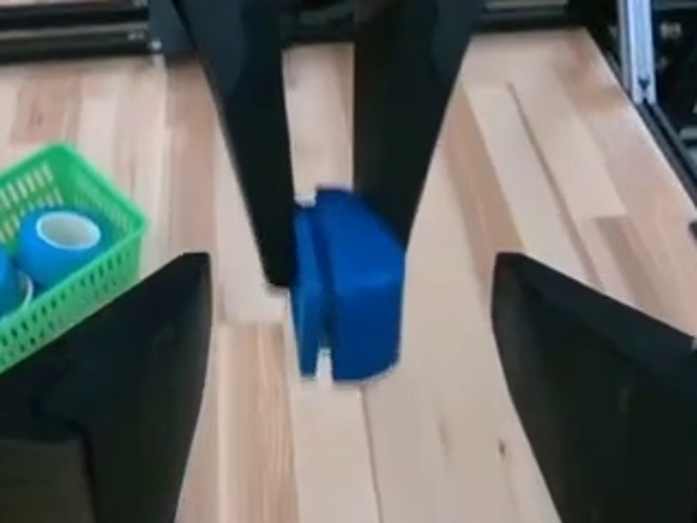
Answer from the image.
How far are you from the blue stapler? Measure from the fingertips. I need it in cm.
Answer: approximately 0.9 cm
